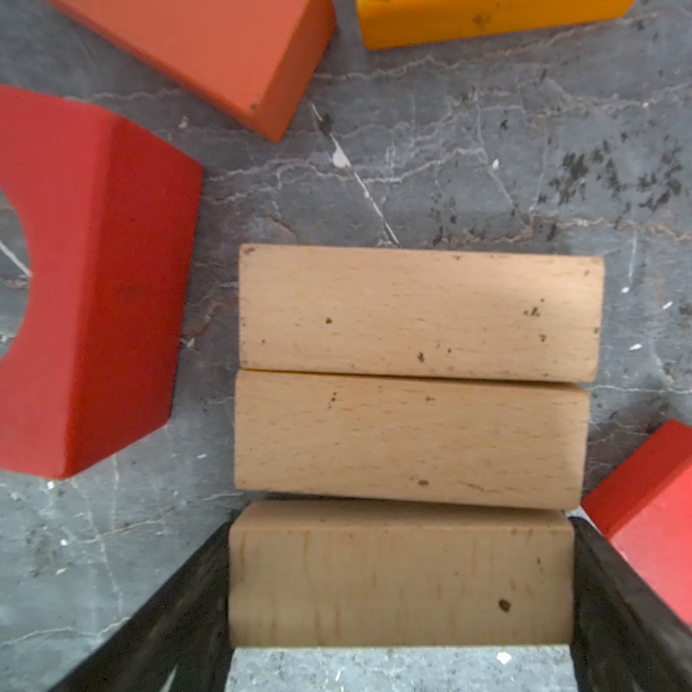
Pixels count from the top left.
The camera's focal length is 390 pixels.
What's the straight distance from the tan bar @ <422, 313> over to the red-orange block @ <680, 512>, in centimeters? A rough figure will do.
~7 centimeters
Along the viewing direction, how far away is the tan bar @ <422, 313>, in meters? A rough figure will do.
~0.08 meters
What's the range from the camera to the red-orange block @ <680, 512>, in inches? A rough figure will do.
~3 inches
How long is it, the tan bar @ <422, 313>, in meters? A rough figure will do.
~0.07 meters
